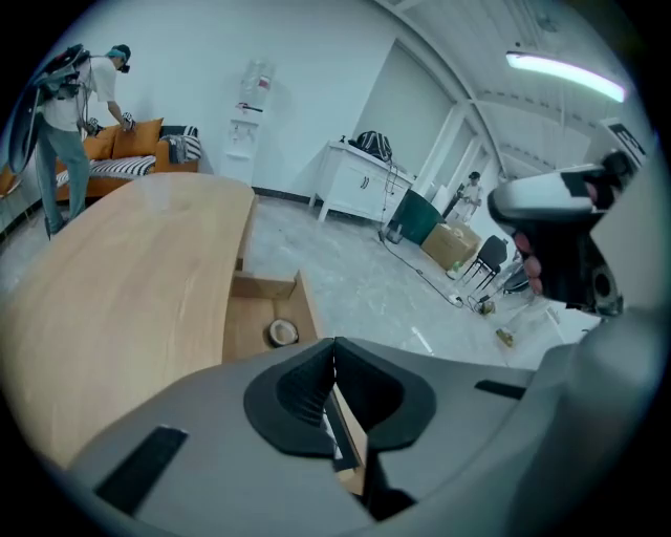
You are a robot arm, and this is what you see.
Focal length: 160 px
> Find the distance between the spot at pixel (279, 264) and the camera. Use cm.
90.5 centimeters.
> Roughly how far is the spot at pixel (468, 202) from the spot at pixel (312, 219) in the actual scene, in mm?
roughly 3713 millimeters
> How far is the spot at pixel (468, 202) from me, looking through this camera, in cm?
Somewhere near 288.7 centimeters.
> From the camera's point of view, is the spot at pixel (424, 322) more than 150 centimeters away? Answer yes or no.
no
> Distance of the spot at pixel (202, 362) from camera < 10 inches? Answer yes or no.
yes
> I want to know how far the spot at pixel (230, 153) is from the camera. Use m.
Estimated at 1.005 meters.
